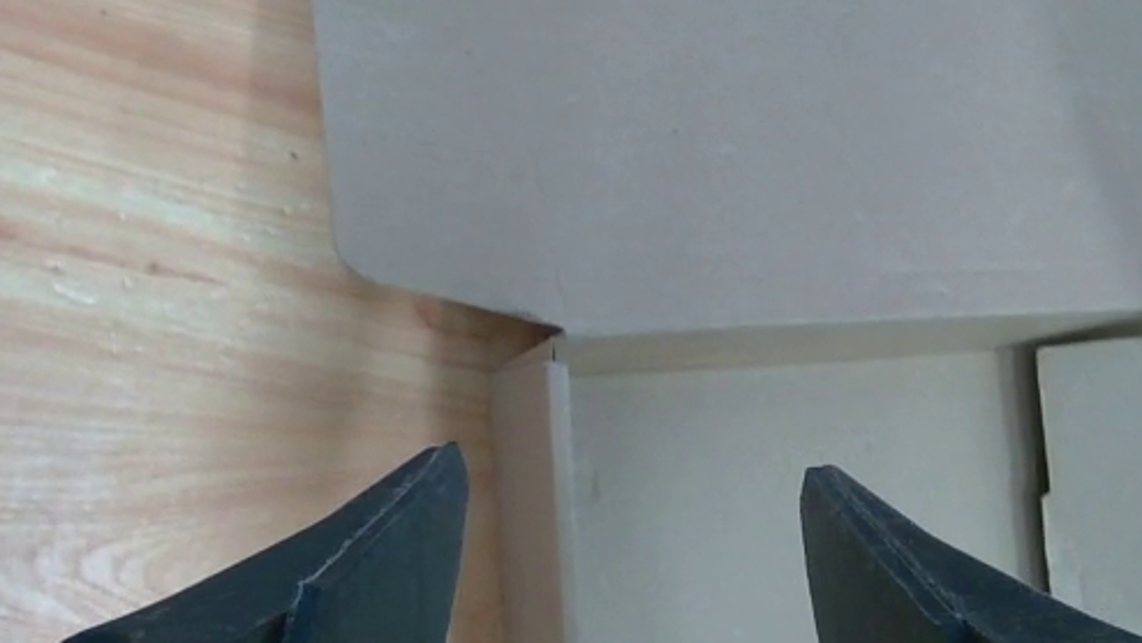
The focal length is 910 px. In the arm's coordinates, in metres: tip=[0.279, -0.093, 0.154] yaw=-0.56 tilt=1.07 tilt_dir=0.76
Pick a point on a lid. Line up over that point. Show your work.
Lid: at (759, 100)
Where the gripper would land: (441, 476)
Error right in the image ≈ 0.091 m
Error up in the image ≈ 0.126 m
Image right, in the arm's axes = (cos(yaw), sin(yaw)) = (cos(-0.56), sin(-0.56)) = (0.847, -0.531)
Image up, in the arm's axes = (-sin(yaw), cos(yaw)) = (0.531, 0.847)
Move = error right × image right + error up × image up = 0.091 × (0.847, -0.531) + 0.126 × (0.531, 0.847) = (0.144, 0.058) m
Target = tip + move = (0.279, -0.093) + (0.144, 0.058) = (0.423, -0.035) m
Distance to move = √(0.144² + 0.058²) = 0.155 m
Already lined up (within 0.02 m)? 0.155 ≥ 0.02, so no
